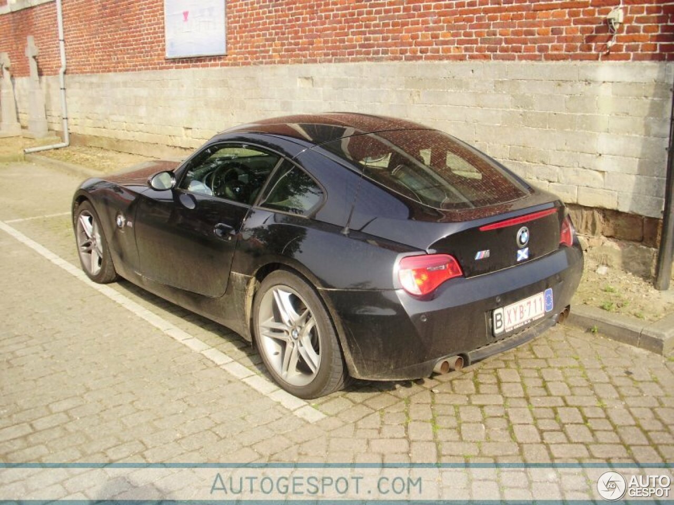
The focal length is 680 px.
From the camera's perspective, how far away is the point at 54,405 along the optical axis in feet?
13.2

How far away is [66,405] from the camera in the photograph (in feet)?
13.2

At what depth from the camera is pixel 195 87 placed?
12047 mm

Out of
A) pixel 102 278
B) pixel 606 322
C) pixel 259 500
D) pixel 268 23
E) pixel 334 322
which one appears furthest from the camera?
pixel 268 23

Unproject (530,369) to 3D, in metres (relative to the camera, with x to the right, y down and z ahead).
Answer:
(1.27, 0.77, 4.46)

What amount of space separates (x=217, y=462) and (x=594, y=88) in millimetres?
4770

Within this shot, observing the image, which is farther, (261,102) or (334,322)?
(261,102)

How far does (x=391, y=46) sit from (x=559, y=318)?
489cm

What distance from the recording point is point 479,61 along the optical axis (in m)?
7.13

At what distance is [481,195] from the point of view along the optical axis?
4.10m

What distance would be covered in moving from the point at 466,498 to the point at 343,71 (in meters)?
6.75

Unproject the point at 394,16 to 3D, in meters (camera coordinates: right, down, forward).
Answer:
(0.68, -2.80, 8.02)

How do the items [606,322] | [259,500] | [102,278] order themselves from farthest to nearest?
[102,278] > [606,322] > [259,500]

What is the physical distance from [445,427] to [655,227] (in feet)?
11.0

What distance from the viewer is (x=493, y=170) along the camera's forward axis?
15.2 ft

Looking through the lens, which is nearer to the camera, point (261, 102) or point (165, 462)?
point (165, 462)

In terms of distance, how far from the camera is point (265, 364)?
14.2ft

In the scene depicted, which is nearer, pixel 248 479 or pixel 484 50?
pixel 248 479

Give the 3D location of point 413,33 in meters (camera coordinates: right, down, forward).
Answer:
(0.88, -2.53, 7.85)

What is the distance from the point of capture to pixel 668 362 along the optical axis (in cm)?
459

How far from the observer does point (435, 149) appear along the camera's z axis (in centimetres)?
454

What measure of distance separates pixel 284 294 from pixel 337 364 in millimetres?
561

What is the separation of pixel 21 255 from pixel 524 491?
20.2 ft
